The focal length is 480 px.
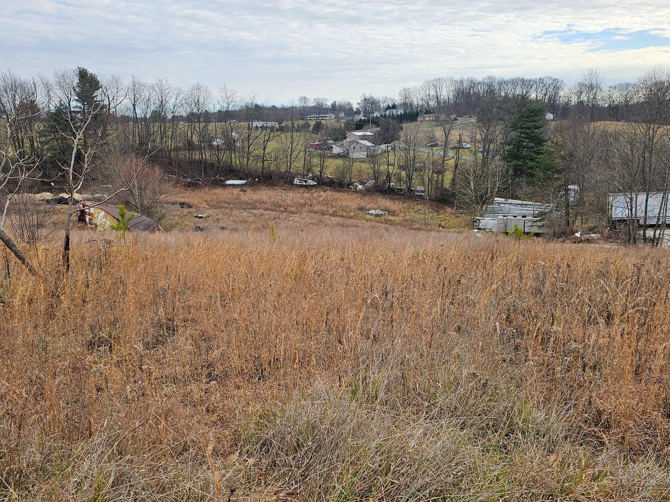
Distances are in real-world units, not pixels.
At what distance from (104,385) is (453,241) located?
344 inches

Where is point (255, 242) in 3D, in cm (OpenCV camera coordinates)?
(-178, -18, 1056)

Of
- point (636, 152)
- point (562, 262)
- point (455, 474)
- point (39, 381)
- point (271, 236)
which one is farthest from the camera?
point (636, 152)

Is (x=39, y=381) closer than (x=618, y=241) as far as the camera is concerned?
Yes

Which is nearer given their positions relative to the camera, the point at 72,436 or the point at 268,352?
the point at 72,436

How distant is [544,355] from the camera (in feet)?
14.1

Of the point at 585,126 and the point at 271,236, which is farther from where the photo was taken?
the point at 585,126

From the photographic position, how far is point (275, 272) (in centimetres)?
648

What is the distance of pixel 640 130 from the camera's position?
33.2m

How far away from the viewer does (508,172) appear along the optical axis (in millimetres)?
46344

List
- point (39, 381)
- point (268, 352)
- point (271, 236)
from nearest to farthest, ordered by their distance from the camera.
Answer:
point (39, 381) < point (268, 352) < point (271, 236)

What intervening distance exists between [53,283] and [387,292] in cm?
388

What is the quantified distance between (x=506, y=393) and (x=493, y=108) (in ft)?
207

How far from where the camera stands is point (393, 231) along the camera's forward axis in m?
25.7

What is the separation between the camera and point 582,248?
10877mm

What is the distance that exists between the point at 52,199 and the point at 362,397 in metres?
34.9

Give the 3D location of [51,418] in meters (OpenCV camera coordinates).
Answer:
(-1.58, 0.93, 2.54)

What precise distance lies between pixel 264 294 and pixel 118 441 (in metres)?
3.20

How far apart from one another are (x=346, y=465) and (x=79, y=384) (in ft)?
6.21

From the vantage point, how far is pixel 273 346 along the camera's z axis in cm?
410

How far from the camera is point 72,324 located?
4391 mm

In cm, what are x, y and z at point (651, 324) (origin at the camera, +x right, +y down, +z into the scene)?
(308, 73, 492)

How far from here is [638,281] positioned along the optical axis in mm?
6765
